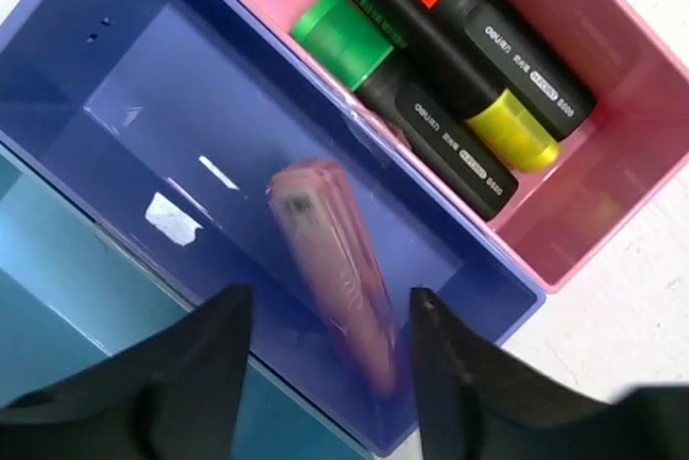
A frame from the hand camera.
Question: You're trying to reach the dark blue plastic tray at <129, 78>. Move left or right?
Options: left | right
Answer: left

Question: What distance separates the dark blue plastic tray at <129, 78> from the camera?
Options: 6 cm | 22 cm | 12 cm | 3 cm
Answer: 22 cm

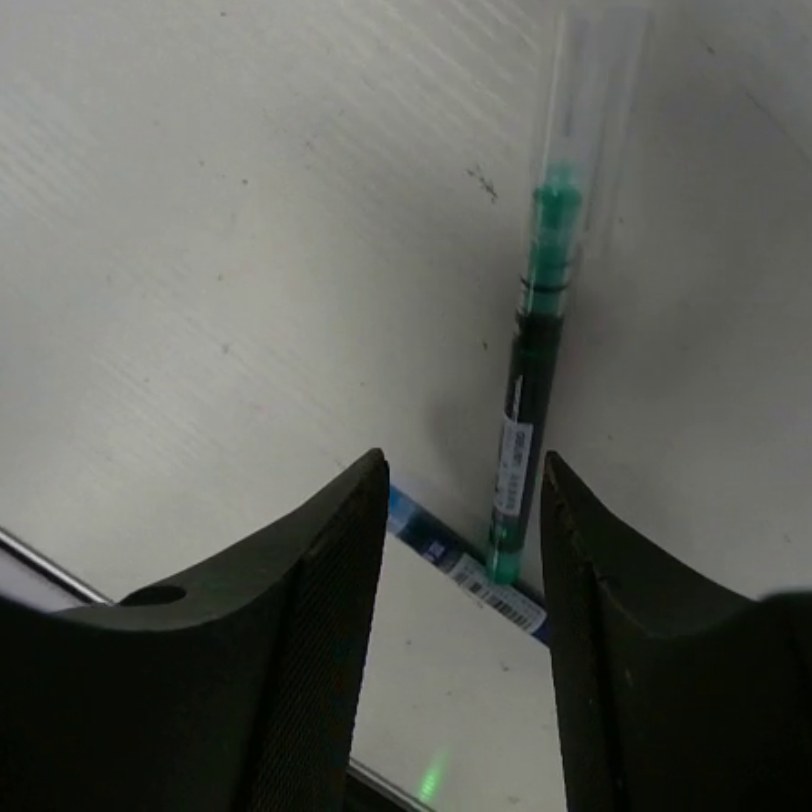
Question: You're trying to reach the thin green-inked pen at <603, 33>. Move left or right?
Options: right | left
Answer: right

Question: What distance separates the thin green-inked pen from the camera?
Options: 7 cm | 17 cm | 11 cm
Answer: 11 cm

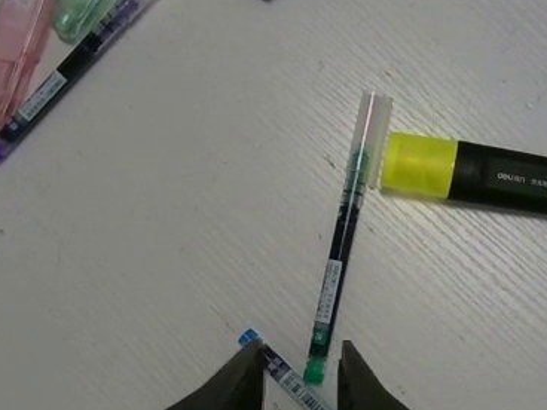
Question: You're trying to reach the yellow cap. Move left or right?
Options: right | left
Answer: right

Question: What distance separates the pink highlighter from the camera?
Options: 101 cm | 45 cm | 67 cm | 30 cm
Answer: 30 cm

